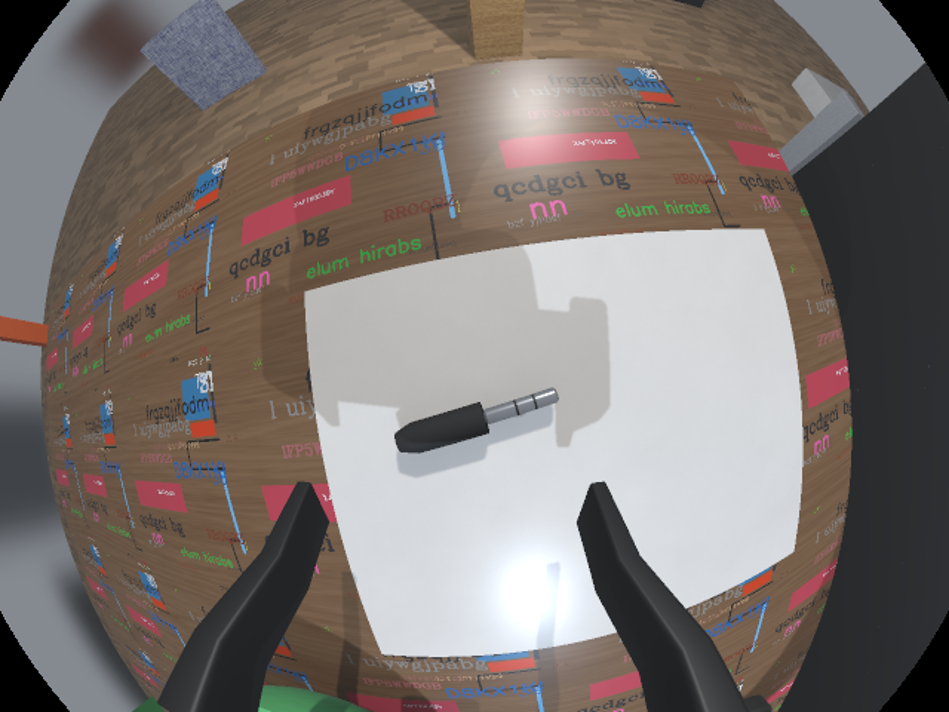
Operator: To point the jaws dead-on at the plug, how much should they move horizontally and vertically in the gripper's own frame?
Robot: 0.6 cm to the right; 1.0 cm up
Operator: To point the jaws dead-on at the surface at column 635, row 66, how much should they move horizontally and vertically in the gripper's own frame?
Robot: 12.2 cm to the right; 19.7 cm up
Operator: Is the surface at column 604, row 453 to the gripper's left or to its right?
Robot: right
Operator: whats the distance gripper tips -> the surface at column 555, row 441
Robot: 5.7 cm
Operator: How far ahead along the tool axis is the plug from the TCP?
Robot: 3.4 cm
